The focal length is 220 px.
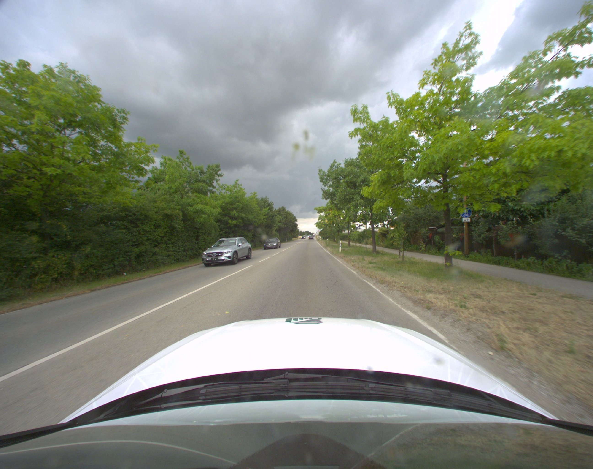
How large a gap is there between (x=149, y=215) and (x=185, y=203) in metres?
2.97

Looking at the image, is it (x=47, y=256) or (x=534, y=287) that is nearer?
(x=534, y=287)

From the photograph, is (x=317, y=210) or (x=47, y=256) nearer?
(x=47, y=256)

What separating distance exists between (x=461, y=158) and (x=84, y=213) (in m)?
13.4

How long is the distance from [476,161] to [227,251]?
11.9 metres

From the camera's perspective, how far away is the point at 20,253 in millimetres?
8131

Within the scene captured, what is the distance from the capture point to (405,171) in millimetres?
7089

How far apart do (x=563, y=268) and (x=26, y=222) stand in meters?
20.3

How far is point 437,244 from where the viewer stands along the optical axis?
53.3 ft

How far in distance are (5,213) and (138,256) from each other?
501 centimetres

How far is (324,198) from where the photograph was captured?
53.8 feet

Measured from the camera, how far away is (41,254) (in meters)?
8.43

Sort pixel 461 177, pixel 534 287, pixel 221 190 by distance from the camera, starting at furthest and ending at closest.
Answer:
pixel 221 190, pixel 534 287, pixel 461 177

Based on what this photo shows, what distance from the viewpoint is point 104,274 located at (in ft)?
33.2

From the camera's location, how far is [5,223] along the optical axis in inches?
312

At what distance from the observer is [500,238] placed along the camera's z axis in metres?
10.9

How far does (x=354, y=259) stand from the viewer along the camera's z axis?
11.7 metres

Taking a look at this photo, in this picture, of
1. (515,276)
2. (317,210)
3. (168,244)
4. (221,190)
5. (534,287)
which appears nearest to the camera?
(534,287)

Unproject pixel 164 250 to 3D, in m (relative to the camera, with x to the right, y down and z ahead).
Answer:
(-8.78, 1.13, 14.31)

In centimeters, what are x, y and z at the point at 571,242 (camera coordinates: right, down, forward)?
(954, 32, 782)

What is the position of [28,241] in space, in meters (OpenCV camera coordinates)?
(-9.24, 0.26, 7.54)

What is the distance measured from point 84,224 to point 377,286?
12031 millimetres

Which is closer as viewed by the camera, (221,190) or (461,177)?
(461,177)
